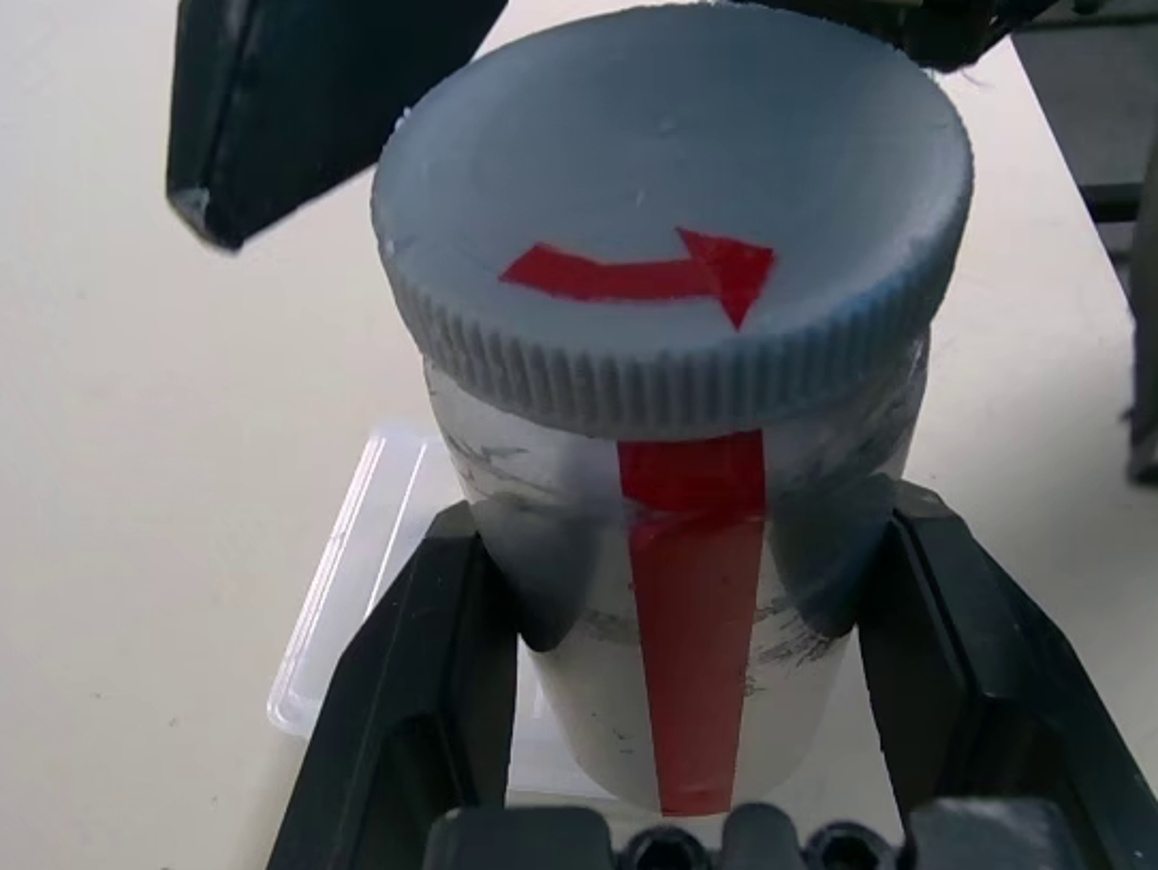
To fit around the grey cap, the fingers should spread 5 centimetres.
The estimated depth of the grey cap from the camera is 7 centimetres.
